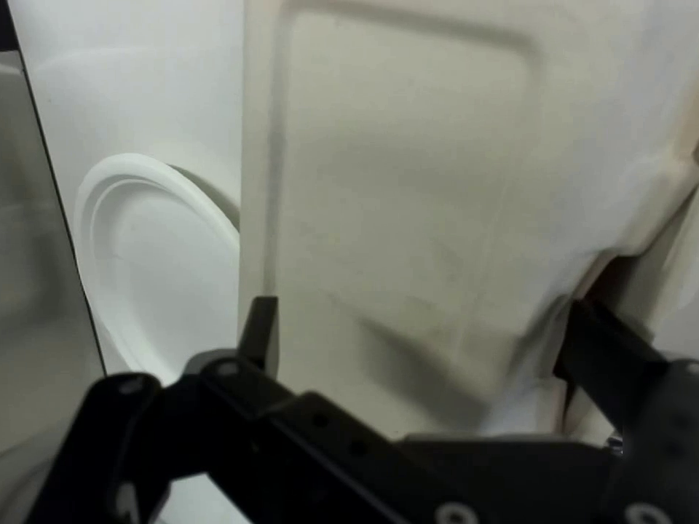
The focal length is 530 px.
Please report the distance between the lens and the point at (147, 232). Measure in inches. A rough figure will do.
15 in.
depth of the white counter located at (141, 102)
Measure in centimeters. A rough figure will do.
33 cm.
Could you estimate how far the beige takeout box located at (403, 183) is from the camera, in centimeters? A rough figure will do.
15 cm.
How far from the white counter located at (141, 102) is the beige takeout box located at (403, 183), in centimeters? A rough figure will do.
24 cm.
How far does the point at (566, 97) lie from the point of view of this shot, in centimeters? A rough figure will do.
12 cm.
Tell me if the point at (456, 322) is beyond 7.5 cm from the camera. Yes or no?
Yes.
